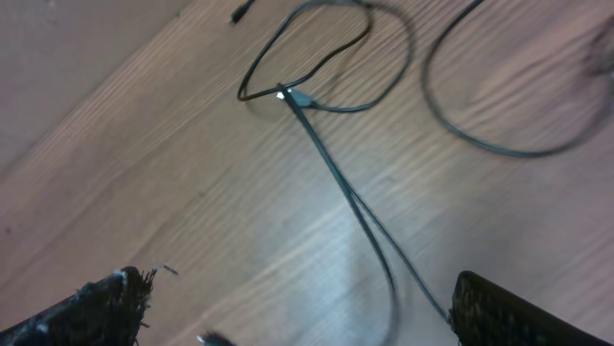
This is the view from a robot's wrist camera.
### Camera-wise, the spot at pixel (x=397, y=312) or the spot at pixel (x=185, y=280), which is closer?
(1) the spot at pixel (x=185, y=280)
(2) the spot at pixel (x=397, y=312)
2

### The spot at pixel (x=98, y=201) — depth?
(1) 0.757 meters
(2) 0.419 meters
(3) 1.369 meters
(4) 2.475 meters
2

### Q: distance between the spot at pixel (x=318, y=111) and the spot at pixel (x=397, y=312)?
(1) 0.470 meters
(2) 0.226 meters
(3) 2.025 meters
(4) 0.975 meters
2

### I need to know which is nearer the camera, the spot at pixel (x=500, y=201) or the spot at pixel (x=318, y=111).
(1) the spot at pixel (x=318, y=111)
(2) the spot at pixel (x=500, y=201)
2

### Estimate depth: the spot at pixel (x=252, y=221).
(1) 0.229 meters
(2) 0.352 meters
2

